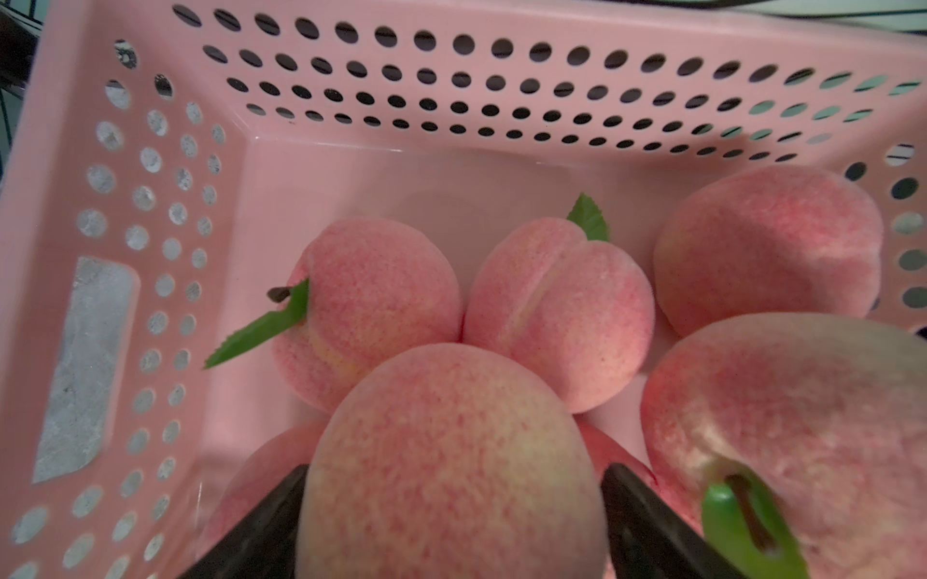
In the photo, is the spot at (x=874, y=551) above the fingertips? No.
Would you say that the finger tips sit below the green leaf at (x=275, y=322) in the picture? Yes.
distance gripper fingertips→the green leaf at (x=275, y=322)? Roughly 2.8 in.
